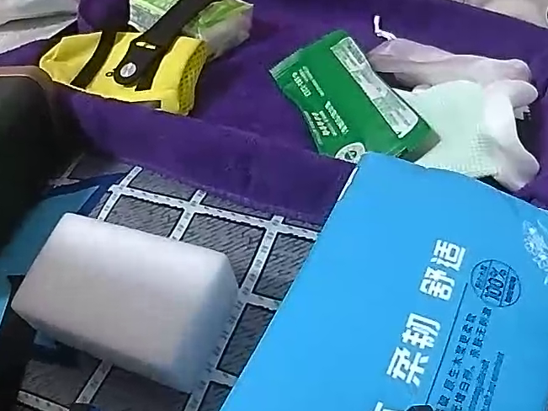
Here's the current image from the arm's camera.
Query: Is the white sponge block small enough across to fit a 4 inches opening?
Result: Yes.
Query: Along the viewing direction, how far away is the purple cloth seen at [242, 145], in inches?
Result: 8.9 inches.
Query: What distance separates the white sponge block from the camera, in inches?
Result: 7.4 inches.
